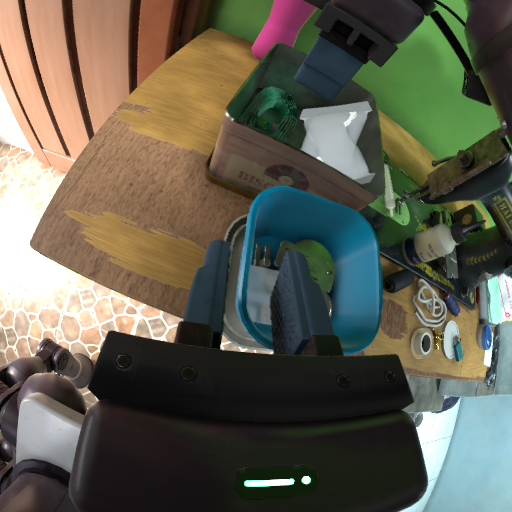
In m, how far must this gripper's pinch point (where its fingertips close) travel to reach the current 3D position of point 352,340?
0.109

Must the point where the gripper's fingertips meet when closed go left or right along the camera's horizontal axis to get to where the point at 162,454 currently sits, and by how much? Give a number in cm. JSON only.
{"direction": "left", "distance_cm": 1.8}

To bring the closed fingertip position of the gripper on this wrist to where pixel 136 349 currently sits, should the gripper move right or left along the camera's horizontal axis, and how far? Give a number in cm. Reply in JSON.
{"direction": "left", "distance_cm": 3.0}

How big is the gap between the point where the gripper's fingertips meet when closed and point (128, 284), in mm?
119

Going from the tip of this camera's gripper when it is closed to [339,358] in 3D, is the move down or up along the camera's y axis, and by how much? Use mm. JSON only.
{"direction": "down", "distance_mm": 22}

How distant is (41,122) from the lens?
561 millimetres

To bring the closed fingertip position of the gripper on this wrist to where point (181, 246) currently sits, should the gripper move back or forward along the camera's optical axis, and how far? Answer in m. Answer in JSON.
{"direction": "forward", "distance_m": 0.080}

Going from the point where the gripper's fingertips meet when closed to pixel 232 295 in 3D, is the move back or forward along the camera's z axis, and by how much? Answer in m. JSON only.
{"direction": "forward", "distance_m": 0.080}

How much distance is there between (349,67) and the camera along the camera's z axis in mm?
139

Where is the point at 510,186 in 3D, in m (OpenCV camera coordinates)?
(0.325, -0.089, 0.183)

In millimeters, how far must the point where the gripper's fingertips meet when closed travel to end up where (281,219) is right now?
99

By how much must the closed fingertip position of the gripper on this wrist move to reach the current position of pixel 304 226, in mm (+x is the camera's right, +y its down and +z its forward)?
(47, -37, 93)

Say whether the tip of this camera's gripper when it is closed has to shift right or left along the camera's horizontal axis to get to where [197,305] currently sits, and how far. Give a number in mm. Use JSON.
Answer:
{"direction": "left", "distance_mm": 18}

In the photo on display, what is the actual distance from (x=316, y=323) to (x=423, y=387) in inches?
44.13

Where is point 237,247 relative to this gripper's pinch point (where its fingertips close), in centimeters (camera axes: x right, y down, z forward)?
(-1.5, -1.7, 9.5)

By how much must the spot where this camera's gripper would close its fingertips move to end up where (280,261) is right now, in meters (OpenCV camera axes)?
(0.023, -0.005, 0.084)

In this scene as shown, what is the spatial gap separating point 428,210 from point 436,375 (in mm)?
279

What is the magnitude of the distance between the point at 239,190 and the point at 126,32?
44.8cm

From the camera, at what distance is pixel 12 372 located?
304mm

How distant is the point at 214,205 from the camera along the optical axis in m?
0.232
